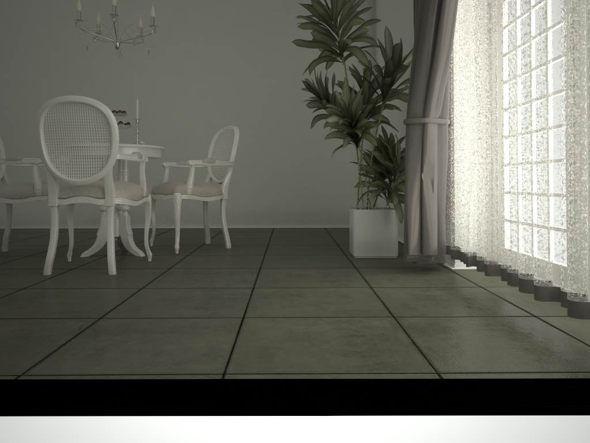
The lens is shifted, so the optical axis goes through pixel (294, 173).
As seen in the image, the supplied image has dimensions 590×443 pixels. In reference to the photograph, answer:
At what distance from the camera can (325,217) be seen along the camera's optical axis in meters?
6.26

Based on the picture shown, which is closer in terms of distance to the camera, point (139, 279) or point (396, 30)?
point (139, 279)

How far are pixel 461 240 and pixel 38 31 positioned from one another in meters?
5.71

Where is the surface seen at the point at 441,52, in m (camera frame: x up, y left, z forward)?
(0.67, -0.81, 2.84)

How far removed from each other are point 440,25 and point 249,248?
2.40m

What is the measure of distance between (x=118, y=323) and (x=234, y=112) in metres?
4.48

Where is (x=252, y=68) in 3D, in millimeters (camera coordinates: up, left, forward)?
(1288, 523, 6282)

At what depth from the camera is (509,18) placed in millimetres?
2243

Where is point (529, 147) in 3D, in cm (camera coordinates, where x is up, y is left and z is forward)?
(10, -96, 207)

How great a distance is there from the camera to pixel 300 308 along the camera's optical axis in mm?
2225

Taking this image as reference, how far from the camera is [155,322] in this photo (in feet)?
6.59

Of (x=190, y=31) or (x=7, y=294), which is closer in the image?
(x=7, y=294)

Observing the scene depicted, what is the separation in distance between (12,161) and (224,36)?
10.7 feet

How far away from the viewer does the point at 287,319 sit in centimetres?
205

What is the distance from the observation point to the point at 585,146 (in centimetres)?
169

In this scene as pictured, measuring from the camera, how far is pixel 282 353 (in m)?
1.64

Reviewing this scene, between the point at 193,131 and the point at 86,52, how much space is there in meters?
1.64

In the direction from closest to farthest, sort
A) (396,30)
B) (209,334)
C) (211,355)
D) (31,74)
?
1. (211,355)
2. (209,334)
3. (396,30)
4. (31,74)

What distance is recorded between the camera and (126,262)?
355 cm

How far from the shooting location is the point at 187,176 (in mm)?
6249

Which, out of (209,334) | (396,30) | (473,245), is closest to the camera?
(209,334)

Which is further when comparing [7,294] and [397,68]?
[397,68]

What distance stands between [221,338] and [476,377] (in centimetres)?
86
